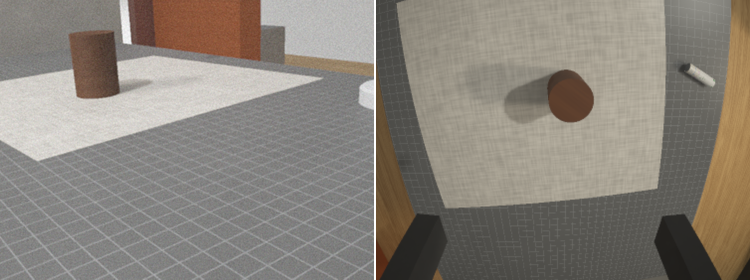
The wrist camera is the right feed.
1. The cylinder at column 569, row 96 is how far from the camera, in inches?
about 13.7 inches
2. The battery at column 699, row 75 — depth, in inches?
about 16.3 inches
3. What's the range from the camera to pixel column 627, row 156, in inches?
about 19.2 inches
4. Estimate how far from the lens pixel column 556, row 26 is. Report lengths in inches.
about 15.2 inches
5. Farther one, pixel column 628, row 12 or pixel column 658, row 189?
pixel column 658, row 189
